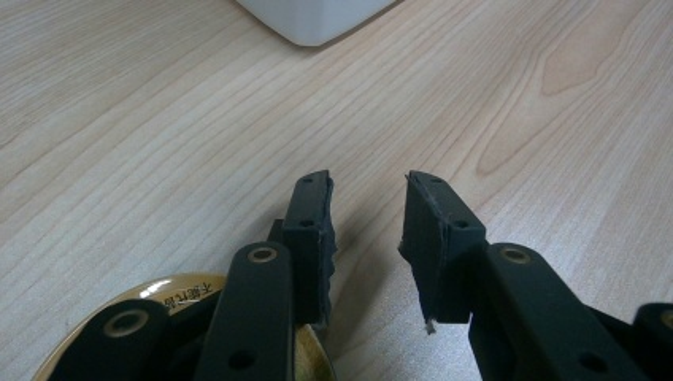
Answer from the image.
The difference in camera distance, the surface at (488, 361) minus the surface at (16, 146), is -0.056 meters.
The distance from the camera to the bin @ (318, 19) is 0.135 meters.
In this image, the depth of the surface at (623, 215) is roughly 0.133 meters.
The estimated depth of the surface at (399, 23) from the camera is 0.168 meters.
